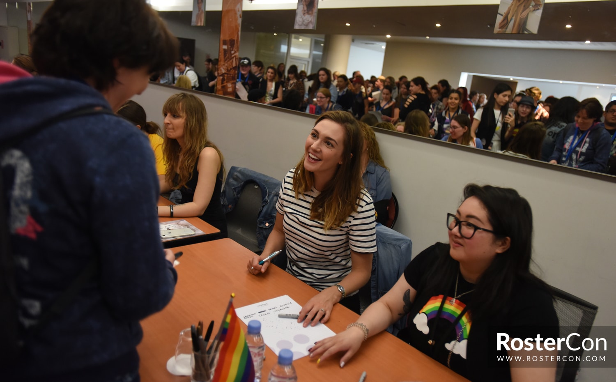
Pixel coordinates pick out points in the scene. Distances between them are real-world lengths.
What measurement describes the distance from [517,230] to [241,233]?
5.69ft

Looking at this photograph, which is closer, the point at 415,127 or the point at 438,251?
the point at 438,251

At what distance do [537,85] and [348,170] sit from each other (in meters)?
2.07

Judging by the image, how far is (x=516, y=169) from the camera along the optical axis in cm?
255

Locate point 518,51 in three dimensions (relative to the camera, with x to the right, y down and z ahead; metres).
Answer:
(1.45, -0.97, 2.82)

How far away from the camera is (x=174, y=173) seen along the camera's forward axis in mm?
2539

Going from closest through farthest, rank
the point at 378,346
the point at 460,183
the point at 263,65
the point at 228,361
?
the point at 228,361, the point at 378,346, the point at 460,183, the point at 263,65

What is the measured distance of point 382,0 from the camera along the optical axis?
3.76 metres

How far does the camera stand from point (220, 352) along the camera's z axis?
0.86 m

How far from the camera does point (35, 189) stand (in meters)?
0.59

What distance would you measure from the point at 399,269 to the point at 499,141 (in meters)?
1.45

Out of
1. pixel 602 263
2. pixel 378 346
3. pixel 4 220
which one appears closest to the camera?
pixel 4 220

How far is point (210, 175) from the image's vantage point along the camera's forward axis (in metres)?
2.40

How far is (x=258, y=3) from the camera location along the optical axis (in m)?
4.55

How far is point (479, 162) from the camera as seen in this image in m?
2.69

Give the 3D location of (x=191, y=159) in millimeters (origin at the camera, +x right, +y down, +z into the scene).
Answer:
(-693, -190, 2438)

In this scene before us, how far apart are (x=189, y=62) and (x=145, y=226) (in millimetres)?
5220

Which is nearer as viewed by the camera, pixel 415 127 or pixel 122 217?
pixel 122 217

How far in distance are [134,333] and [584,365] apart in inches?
101

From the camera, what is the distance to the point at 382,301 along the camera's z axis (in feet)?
4.90

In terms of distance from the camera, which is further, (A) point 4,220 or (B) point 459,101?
(B) point 459,101

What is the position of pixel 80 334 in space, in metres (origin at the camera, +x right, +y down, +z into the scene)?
(-0.35, 0.22, 0.63)

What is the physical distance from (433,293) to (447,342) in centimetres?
17
